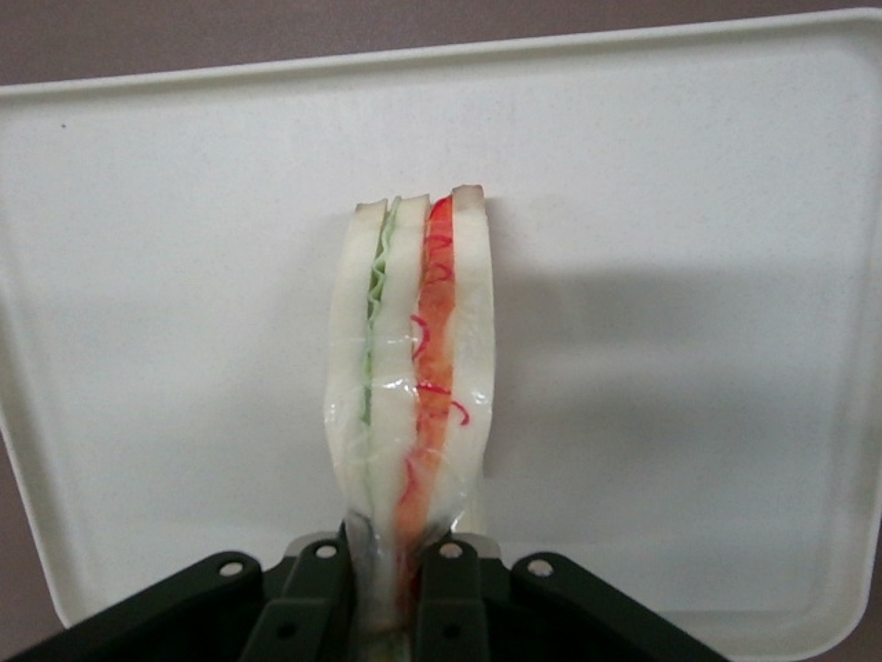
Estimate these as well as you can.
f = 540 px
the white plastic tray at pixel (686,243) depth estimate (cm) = 20.8
